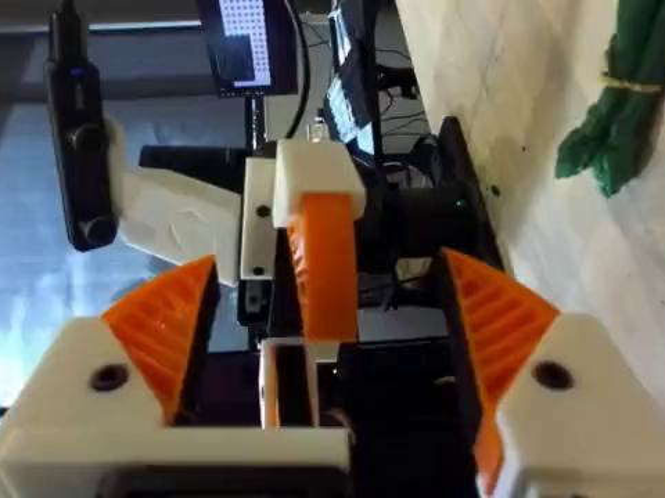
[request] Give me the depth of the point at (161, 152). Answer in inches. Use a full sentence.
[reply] Seen from the camera, the point at (161, 152) lies at a depth of 13.7 in.
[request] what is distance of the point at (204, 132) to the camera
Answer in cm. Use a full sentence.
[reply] The range from the camera to the point at (204, 132) is 242.5 cm.
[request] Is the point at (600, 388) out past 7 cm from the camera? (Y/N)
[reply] Y
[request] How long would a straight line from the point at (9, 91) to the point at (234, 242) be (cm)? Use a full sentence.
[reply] The segment joining the point at (9, 91) and the point at (234, 242) has a length of 261.9 cm.
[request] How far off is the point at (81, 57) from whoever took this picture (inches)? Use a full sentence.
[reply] In camera coordinates, the point at (81, 57) has a depth of 11.0 in.
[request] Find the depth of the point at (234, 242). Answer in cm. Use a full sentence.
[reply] In camera coordinates, the point at (234, 242) has a depth of 29.8 cm.
